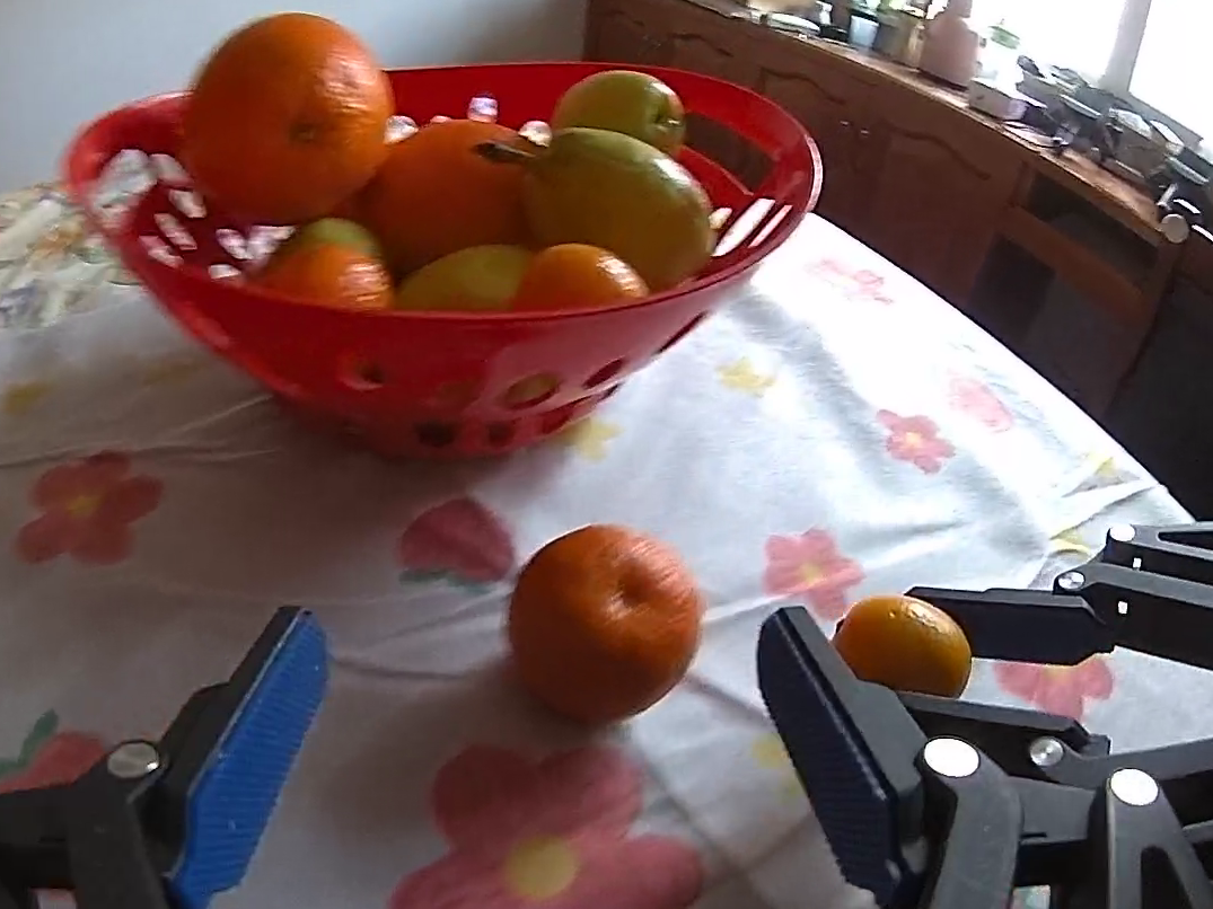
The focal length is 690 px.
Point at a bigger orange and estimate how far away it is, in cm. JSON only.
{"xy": [606, 623], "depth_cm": 14.1}
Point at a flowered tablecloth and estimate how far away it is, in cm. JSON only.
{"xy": [102, 646], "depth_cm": 15.7}
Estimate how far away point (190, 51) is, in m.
1.513
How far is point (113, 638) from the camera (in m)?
0.160
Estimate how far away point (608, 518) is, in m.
0.213
